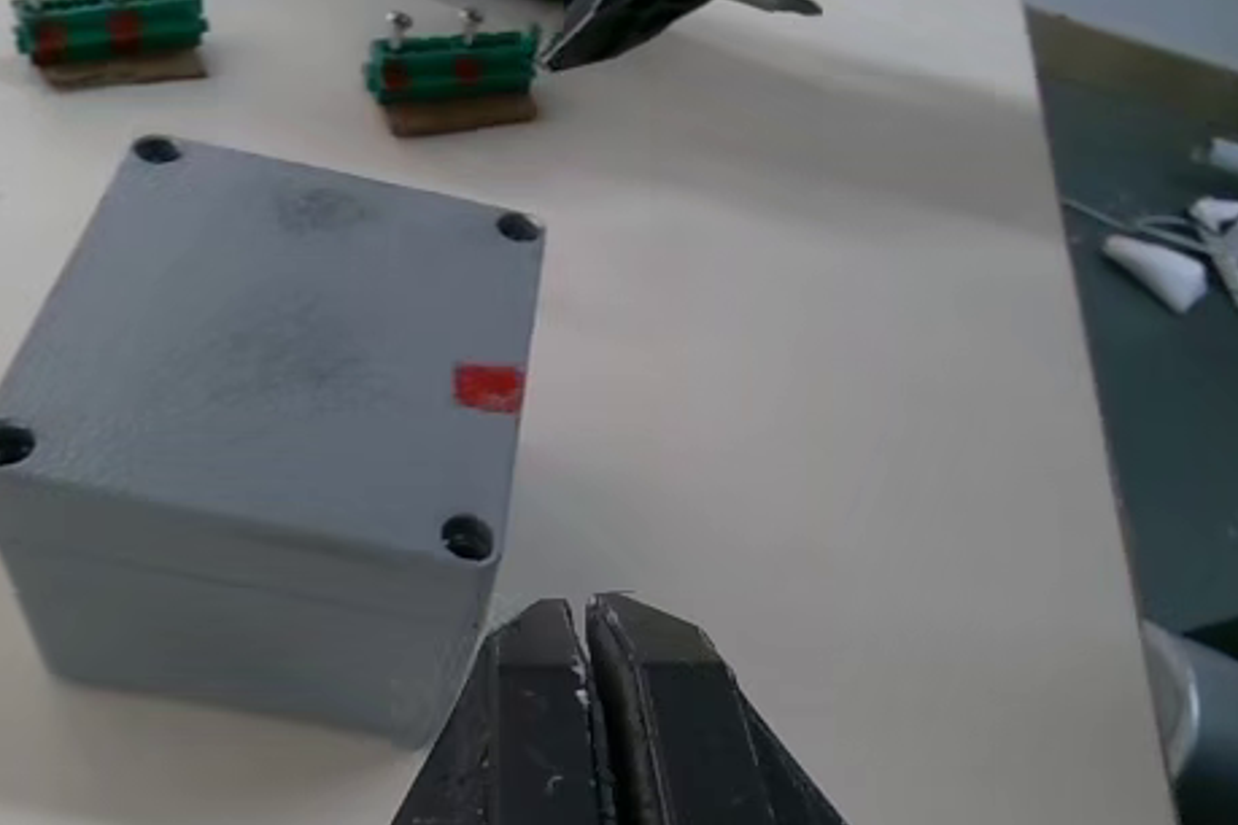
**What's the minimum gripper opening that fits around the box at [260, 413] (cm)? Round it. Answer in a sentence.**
In reality, the box at [260, 413] is 7 centimeters wide.

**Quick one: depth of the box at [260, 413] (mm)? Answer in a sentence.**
Measured from the camera, the box at [260, 413] is 147 millimeters away.

